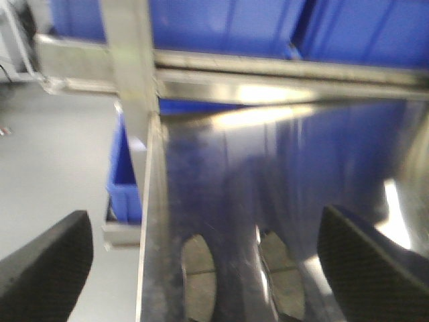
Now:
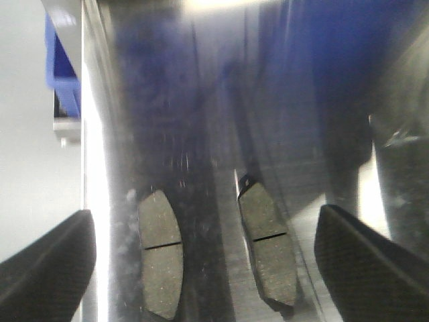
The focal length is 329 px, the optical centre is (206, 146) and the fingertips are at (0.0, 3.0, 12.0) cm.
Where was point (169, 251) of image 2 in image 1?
[205, 276]
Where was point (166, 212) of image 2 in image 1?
[204, 250]
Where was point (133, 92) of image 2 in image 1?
[181, 174]
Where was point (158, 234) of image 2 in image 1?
[197, 264]
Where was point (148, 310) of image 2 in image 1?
[189, 317]
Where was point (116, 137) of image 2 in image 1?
[168, 202]
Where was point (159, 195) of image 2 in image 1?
[199, 238]
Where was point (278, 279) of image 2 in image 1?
[290, 300]
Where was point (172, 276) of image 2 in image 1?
[207, 293]
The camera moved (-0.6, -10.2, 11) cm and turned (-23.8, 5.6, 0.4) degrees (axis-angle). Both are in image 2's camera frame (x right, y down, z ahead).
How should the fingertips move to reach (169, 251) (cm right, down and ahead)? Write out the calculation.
Same point in image 1: (205, 276)
Lens distortion: small
With the camera's turn undone = (205, 276) rotated by (23.8, -5.6, -0.4) degrees = (174, 133)
Disparity in y = 133 - 251 = -118 px
Pixels from centre = 133 - 146 = -13 px
Depth = (focal length · move down - pixels from centre · move ahead) / disparity = (329 · (-10.2) - (-13) · 11) / (-118) = (-3355.8 - (-143)) / (-118) = -3212.8 / (-118) = 27.2 cm
Right of the camera = (x - centre x) · depth / focal length = (169 - 206) · 27.2 / 329 = -3.1 cm
Down from the camera = (y - centre y) · depth / focal length = (251 - 146) · 27.2 / 329 = 8.7 cm
Offset = (right, down, depth) - fingertips = (-3.1, 8.7, 27.2) - (0.0, 3.0, 12.0) = (-3.1, 5.7, 15.2) cm
Is that point where the fingertips would close? no
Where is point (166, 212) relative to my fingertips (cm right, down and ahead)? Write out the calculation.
Same point in image 1: (204, 250)
Lens distortion: small
With the camera's turn undone = (204, 250) rotated by (23.8, -5.6, -0.4) degrees = (172, 110)
Disparity in y = 110 - 212 = -102 px
Pixels from centre = 110 - 146 = -36 px
Depth = (focal length · move down - pixels from centre · move ahead) / disparity = (329 · (-10.2) - (-36) · 11) / (-102) = (-3355.8 - (-396)) / (-102) = -2959.8 / (-102) = 29.0 cm
Right of the camera = (x - centre x) · depth / focal length = (166 - 206) · 29.0 / 329 = -3.5 cm
Down from the camera = (y - centre y) · depth / focal length = (212 - 146) · 29.0 / 329 = 5.8 cm
Offset = (right, down, depth) - fingertips = (-3.5, 5.8, 29.0) - (0.0, 3.0, 12.0) = (-3.5, 2.8, 17.0) cm
Is that point where the fingertips would close? no
